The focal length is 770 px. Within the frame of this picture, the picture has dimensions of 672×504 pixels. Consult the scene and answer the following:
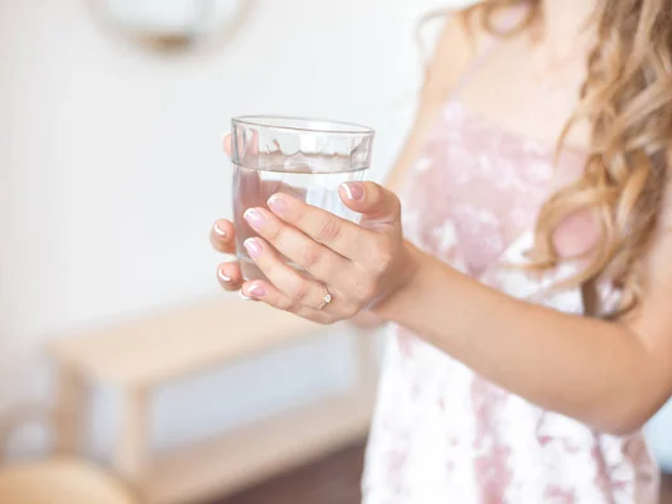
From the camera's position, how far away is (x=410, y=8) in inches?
92.8

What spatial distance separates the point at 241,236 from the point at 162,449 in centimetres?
164

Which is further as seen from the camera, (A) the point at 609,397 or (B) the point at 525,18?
(B) the point at 525,18

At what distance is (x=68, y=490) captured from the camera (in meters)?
1.58

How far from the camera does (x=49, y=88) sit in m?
1.67

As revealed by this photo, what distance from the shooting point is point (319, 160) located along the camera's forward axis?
0.55 m

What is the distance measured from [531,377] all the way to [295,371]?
5.69 feet

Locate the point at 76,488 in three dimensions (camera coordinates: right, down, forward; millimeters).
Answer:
(-528, 481, 1569)

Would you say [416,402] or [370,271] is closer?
[370,271]

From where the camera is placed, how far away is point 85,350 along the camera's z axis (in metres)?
1.76

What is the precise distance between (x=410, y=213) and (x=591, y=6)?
28 cm

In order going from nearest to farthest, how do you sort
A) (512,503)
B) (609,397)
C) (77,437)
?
(609,397) < (512,503) < (77,437)

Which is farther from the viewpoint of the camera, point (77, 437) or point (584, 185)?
point (77, 437)

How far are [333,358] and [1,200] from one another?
114 cm

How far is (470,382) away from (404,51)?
1727 millimetres

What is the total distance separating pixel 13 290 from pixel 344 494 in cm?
102

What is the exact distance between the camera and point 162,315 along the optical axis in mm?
1977

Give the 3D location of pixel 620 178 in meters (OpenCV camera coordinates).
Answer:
(0.27, -0.07, 0.73)

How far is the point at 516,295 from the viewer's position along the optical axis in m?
0.80

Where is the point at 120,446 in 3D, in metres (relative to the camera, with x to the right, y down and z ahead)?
(-0.47, 0.43, 1.68)

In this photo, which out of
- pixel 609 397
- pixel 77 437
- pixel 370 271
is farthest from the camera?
pixel 77 437

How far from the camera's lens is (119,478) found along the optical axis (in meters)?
1.69

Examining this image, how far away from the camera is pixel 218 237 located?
0.61 m
